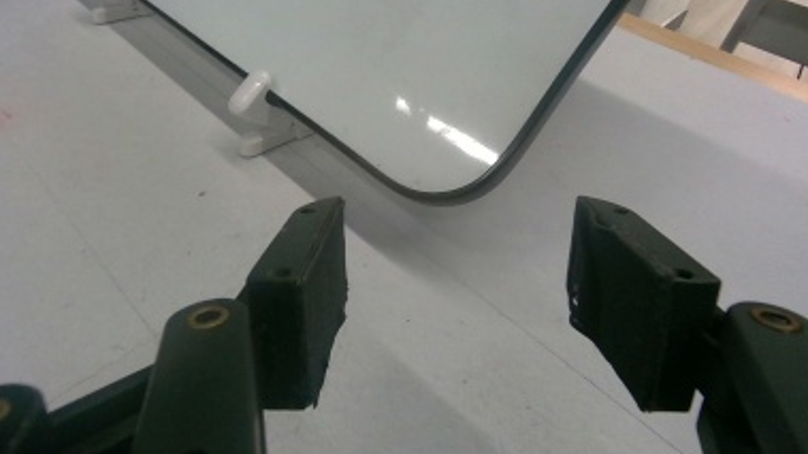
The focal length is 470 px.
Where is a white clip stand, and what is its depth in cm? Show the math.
Pixel: (271, 137)
Edge pixels: (250, 76), (277, 146)
Span in pixels = √((277 - 250)² + (146 - 76)²) = 75 px
Actual span ≈ 3.6 cm
Depth = focal length · actual span / span in pixels = 470 · 3.6 / 75 = 22.6 cm
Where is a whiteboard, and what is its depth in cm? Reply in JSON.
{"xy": [423, 50], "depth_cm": 17.9}
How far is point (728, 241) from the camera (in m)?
0.211
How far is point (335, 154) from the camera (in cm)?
22.5
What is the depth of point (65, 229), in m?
0.177
